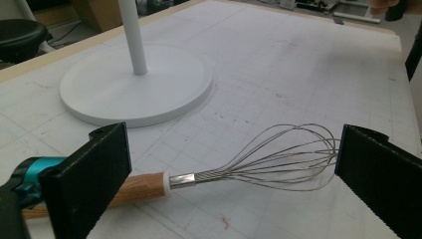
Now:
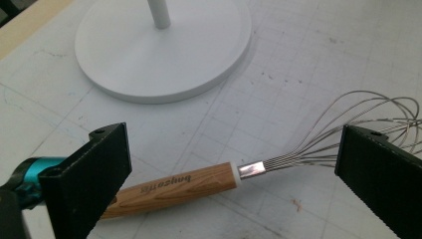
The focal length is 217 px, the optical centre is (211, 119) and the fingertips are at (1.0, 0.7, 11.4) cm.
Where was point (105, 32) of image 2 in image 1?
[91, 73]
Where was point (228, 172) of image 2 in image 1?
[158, 178]
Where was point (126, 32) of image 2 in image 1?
[109, 75]
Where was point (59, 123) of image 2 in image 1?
[21, 136]
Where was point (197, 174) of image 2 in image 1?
[130, 179]
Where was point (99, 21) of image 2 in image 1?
[89, 66]
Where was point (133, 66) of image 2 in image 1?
[106, 97]
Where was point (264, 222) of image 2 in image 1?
[190, 237]
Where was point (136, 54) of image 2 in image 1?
[112, 90]
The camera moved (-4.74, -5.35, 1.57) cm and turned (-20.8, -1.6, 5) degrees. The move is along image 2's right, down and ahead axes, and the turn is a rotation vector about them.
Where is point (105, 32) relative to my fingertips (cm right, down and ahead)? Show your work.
In image 1: (91, 73)
Lens distortion: small
Corrected for the turn = (91, 73) rotated by (20.8, 1.6, -5) degrees = (74, -6)
Shift in y = -6 - 32 = -38 px
Pixels from centre = -6 - 119 = -125 px
Depth = (focal length · move down - pixels from centre · move ahead) / shift = (217 · (-5.35) - (-125) · 1.57) / (-38) = (-1160.95 - (-196.25)) / (-38) = -964.7 / (-38) = 25.4 cm
Right of the camera ≈ -12.6 cm
Down from the camera ≈ -10.3 cm
Offset = (right, down, depth) - fingertips = (-12.6, -10.3, 25.4) - (1.0, 0.7, 11.4) = (-13.6, -11.0, 14.0) cm
Between the fingers? no
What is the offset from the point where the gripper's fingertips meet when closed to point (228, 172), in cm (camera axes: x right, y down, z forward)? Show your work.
In image 1: (158, 178)
Lens distortion: small
Corrected for the turn = (158, 178) rotated by (20.8, 1.6, -5) degrees = (168, 102)
Shift in y = 102 - 172 = -70 px
Pixels from centre = 102 - 119 = -17 px
Depth = (focal length · move down - pixels from centre · move ahead) / shift = (217 · (-5.35) - (-17) · 1.57) / (-70) = (-1160.95 - (-26.69)) / (-70) = -1134.26 / (-70) = 16.2 cm
Right of the camera = (x - centre x) · depth / focal length = (228 - 211) · 16.2 / 217 = 1.3 cm
Down from the camera = (y - centre y) · depth / focal length = (172 - 119) · 16.2 / 217 = 4.0 cm
Offset = (right, down, depth) - fingertips = (1.3, 4.0, 16.2) - (1.0, 0.7, 11.4) = (0.3, 3.3, 4.8) cm
Between the fingers? no
